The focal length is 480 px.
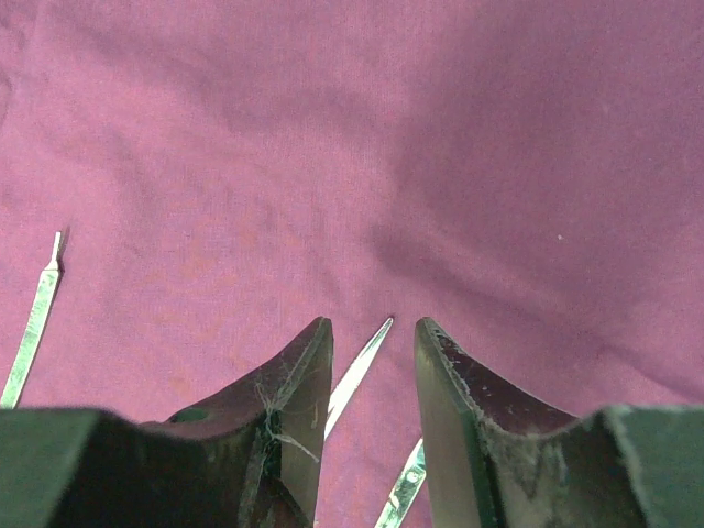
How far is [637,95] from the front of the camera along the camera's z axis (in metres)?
0.194

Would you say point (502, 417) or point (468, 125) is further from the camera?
point (468, 125)

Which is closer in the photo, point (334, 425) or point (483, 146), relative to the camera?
point (483, 146)

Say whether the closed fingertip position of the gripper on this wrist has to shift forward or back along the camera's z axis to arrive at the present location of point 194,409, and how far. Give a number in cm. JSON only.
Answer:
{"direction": "back", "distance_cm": 6.8}

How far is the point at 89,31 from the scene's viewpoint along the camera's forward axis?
0.765 feet

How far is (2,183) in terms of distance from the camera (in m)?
0.251

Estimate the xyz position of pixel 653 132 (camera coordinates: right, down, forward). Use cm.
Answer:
(12.8, -5.6, 19.5)

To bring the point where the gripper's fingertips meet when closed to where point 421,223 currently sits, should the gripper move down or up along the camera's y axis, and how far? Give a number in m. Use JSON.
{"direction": "up", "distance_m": 0.038}

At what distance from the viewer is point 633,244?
201mm

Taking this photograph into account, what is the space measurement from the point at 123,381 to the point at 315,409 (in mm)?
185

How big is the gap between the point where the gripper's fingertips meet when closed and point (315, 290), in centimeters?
8.4

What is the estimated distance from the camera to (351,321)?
0.228 meters

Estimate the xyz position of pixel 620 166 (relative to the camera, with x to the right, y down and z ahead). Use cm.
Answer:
(11.6, -4.2, 19.9)

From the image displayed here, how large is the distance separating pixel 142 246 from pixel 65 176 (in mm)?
53

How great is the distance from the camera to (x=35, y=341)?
0.259 metres

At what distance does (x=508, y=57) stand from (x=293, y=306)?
148 millimetres

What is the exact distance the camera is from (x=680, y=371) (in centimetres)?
20.4

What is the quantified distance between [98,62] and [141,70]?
23 millimetres

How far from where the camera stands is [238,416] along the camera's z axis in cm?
7.5

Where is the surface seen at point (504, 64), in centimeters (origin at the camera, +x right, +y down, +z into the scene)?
(6.6, -8.6, 20.2)

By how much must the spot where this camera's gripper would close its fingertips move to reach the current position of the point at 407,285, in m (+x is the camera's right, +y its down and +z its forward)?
(0.019, -0.010, 0.072)

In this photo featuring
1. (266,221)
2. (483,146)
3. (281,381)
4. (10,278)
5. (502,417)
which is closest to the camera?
(502,417)

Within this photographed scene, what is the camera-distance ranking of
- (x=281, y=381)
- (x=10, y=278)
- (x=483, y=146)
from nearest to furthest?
1. (x=281, y=381)
2. (x=483, y=146)
3. (x=10, y=278)

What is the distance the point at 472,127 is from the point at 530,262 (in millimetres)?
66

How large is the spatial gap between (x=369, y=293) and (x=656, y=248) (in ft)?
0.422

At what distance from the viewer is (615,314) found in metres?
0.206

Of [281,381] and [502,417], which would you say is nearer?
[502,417]
